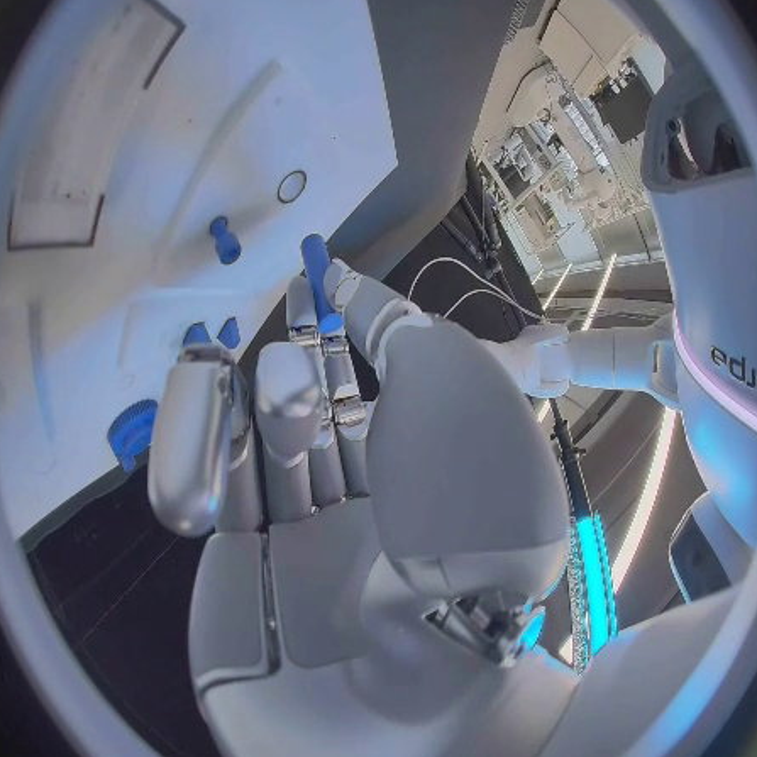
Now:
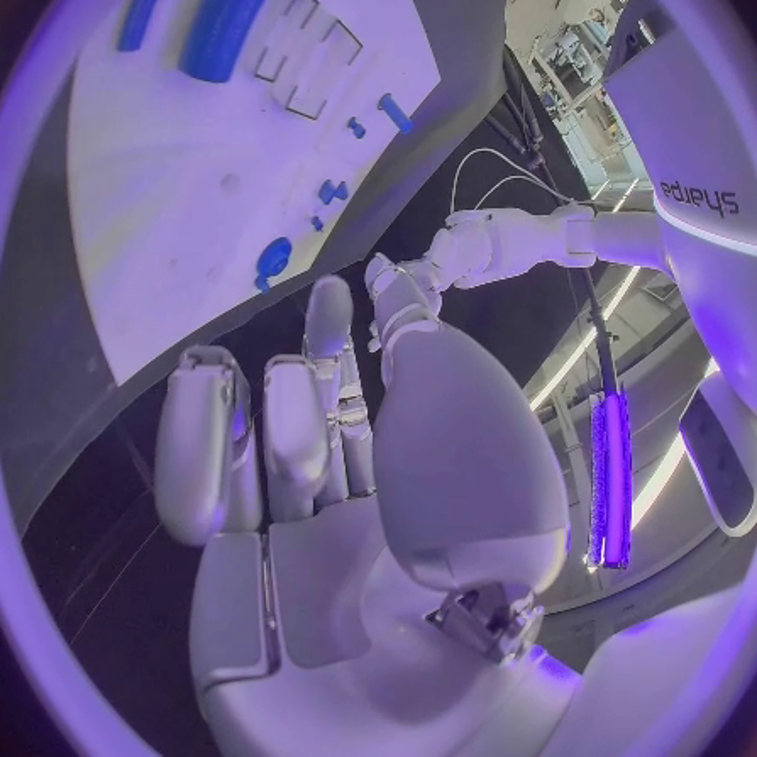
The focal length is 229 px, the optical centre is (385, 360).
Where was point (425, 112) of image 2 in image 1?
[375, 208]
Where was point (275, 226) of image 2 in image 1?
[121, 393]
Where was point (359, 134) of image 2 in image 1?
[228, 257]
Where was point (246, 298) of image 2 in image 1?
[114, 464]
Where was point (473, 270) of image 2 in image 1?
hidden
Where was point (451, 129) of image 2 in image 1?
[403, 234]
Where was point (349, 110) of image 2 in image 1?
[209, 204]
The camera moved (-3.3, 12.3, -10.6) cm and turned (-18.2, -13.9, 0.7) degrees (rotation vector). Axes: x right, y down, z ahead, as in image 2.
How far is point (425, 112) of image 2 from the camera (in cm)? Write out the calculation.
Match in image 1: (375, 208)
Lens distortion: too large to triangulate
Depth by eye ≈ 29.9 cm
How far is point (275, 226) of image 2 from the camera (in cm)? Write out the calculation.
Match in image 1: (121, 393)
Lens distortion: too large to triangulate
Depth by eye ≈ 26.3 cm
